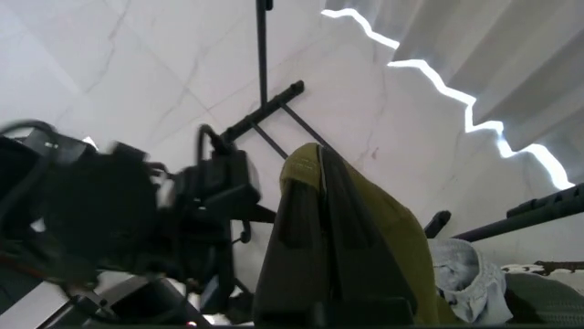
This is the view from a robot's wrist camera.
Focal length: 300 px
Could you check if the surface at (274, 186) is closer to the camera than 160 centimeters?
Yes.

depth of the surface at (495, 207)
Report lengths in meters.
Roughly 1.031 meters.

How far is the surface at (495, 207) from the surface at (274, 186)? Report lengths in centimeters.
Roughly 78.9 centimeters.

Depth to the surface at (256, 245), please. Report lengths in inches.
Roughly 36.7 inches.

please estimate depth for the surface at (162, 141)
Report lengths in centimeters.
Roughly 105.7 centimeters.

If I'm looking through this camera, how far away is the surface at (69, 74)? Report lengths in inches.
Roughly 44.9 inches.

